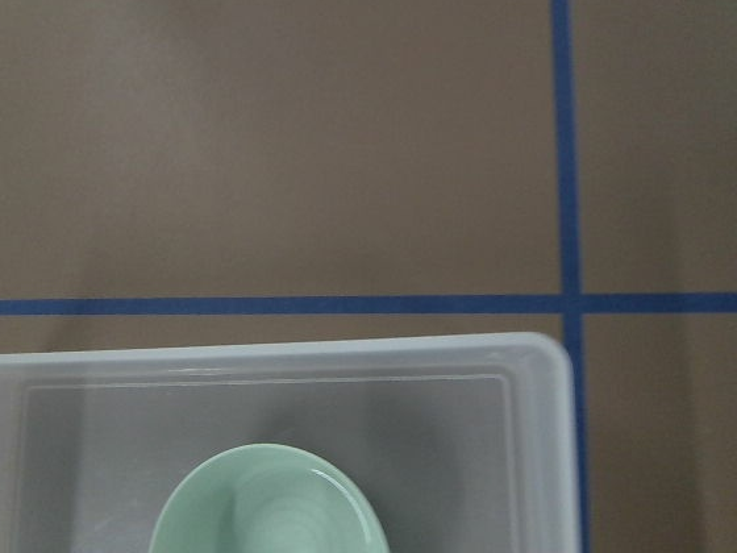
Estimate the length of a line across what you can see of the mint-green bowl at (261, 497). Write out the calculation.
Actual size ≈ 9.7 cm
Edge pixels: (170, 498), (365, 498)
Apparent size = 365 - 170 = 195 px
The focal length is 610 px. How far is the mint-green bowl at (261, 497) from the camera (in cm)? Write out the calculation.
Depth = focal length × actual size / apparent size = 610 × 9.7 / 195 = 30.3 cm
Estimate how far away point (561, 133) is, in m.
0.333
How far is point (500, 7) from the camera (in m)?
0.354
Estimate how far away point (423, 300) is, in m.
0.333
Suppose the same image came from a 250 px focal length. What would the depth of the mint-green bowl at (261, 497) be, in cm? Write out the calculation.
Depth = focal length × actual size / apparent size = 250 × 9.7 / 195 = 12.4 cm
